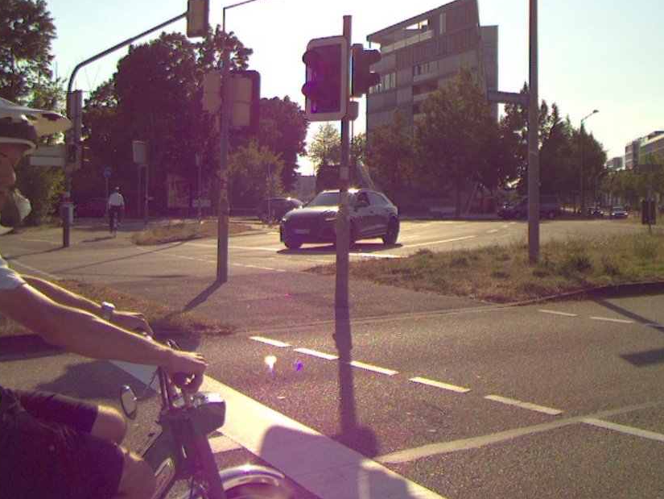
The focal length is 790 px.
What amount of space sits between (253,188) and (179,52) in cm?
1522

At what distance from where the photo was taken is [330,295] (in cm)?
1004

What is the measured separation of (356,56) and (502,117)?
68.5m

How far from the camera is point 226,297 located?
996 centimetres

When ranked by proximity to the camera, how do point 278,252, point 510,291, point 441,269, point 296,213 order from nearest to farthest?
1. point 510,291
2. point 441,269
3. point 278,252
4. point 296,213

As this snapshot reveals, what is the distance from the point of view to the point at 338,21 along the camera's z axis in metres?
9.68

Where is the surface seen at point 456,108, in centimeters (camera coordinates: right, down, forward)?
(1117, -1223, 7107)

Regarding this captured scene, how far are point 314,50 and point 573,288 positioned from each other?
473cm

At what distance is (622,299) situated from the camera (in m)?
10.3

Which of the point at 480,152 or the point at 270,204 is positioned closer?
the point at 270,204

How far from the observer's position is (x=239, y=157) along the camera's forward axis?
251 feet

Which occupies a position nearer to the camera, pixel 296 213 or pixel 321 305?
pixel 321 305

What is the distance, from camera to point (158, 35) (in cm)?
6912

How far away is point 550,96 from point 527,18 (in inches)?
2585

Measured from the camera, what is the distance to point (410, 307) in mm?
9457

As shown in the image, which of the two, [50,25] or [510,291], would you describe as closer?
[510,291]

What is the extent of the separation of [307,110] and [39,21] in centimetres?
6675

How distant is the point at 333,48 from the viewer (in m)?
9.44

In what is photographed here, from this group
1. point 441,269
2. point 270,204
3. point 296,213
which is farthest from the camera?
point 270,204

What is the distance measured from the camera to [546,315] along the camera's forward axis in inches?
355

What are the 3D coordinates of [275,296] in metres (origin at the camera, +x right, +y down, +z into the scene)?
(-0.72, 0.56, 10.09)

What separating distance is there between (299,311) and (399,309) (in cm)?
123

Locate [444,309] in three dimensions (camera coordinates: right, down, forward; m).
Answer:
(1.29, 0.64, 9.27)
